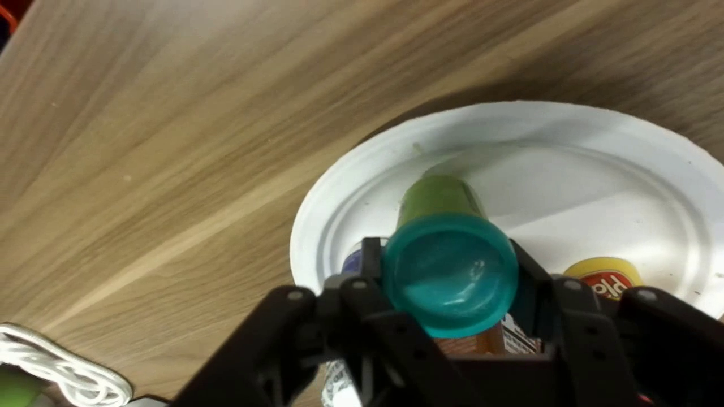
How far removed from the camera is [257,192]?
22.3cm

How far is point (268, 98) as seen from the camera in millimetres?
184

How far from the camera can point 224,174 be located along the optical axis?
21.8 centimetres

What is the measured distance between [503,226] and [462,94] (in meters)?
0.076

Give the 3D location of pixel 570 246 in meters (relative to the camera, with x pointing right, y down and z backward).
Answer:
(0.106, 0.021, -0.214)

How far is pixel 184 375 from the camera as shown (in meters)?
0.395

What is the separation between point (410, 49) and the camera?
16.1 centimetres

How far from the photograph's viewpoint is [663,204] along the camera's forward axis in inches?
6.98

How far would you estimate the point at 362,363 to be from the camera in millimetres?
107

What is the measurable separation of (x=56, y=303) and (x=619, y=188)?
0.402 metres

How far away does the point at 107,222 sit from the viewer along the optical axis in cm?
25.8

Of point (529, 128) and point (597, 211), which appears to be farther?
point (597, 211)

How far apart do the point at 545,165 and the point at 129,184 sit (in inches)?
8.55

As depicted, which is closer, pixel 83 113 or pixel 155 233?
pixel 83 113

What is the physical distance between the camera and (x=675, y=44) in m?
0.146

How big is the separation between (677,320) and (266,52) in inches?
6.48

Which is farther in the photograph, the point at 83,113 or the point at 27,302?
the point at 27,302

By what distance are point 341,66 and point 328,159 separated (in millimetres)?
47

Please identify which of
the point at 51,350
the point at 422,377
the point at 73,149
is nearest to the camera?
the point at 422,377

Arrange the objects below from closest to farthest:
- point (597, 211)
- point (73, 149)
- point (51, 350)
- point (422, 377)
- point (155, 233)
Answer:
1. point (422, 377)
2. point (597, 211)
3. point (73, 149)
4. point (155, 233)
5. point (51, 350)

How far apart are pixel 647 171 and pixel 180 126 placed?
8.02 inches

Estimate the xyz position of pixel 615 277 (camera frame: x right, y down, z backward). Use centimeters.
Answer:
(12.3, 3.5, -20.4)

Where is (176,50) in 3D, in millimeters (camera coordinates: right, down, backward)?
(-79, -66, -175)
